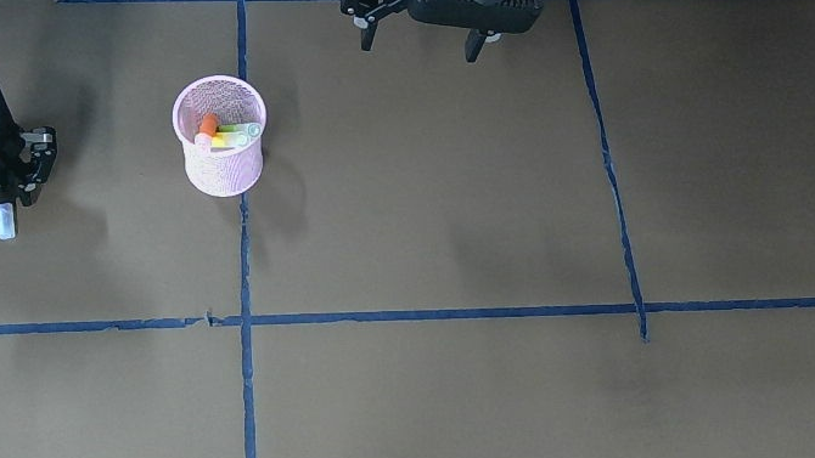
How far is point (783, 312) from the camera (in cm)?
86.6
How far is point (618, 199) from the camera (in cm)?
91.1
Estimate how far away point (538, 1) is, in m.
0.55
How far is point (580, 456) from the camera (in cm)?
79.4
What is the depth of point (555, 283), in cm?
86.4
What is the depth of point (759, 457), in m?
0.80
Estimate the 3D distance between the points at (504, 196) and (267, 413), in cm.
34.7
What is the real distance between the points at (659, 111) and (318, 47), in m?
0.40
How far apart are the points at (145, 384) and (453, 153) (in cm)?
40.9
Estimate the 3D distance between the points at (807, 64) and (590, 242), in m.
0.38
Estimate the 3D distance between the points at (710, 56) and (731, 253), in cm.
25.5
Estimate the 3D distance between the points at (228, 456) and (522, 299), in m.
0.33
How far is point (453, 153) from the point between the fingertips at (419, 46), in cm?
22.4
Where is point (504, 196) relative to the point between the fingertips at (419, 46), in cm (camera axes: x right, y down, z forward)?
11.8, 12.3, 18.7
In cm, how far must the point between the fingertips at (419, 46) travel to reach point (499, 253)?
26.3
